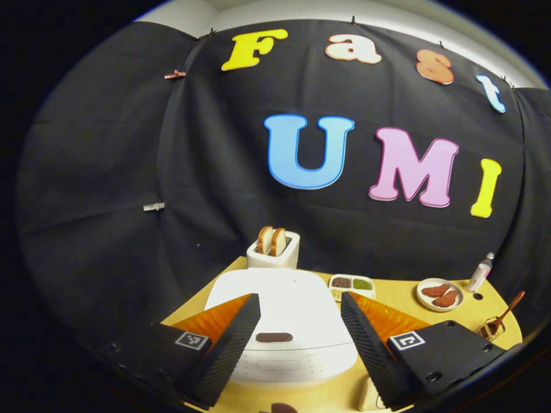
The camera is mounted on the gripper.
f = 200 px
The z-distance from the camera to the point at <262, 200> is 68.4 cm.
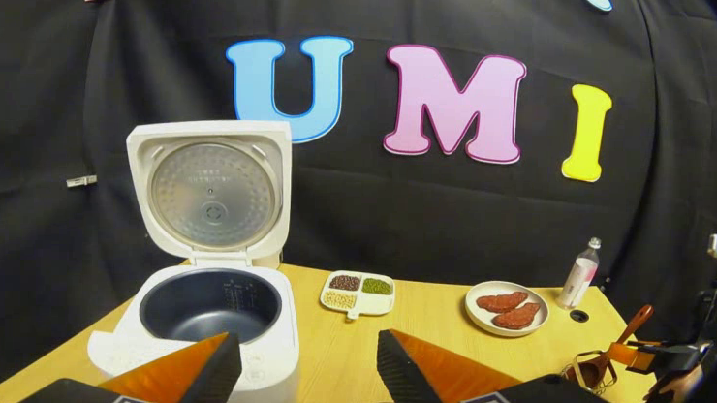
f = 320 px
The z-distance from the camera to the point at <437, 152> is 71.3 cm.
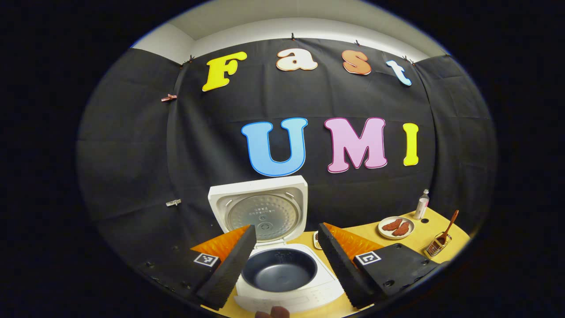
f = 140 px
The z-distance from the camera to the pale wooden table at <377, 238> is 44.2 cm.
